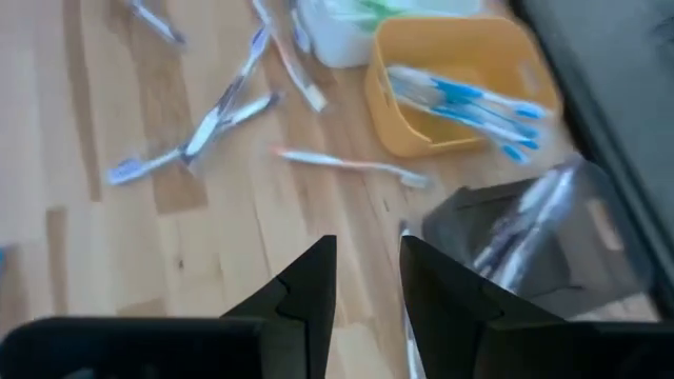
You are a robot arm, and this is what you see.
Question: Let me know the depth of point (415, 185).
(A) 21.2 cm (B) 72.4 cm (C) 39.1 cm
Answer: C

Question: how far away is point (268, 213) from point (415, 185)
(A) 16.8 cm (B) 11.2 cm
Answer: A

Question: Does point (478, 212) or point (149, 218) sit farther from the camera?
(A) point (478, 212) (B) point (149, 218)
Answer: A

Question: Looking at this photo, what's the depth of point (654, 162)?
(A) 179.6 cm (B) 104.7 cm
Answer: A

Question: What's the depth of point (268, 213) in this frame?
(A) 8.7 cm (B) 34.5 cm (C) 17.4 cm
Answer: B

